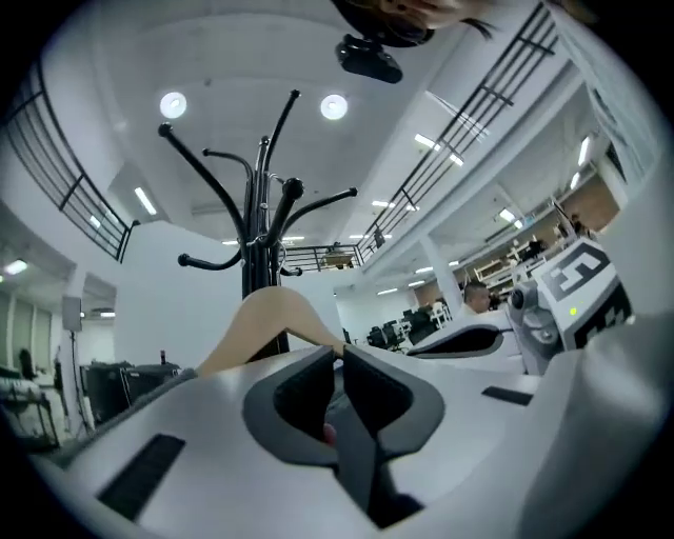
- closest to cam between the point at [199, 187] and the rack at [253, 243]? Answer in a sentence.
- Between the point at [199, 187] and the rack at [253, 243], the one that comes first in depth is the rack at [253, 243].
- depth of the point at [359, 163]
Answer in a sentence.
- The camera sees the point at [359, 163] at a depth of 13.1ft.
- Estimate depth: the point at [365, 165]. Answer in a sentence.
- The point at [365, 165] appears at a camera distance of 13.4ft.
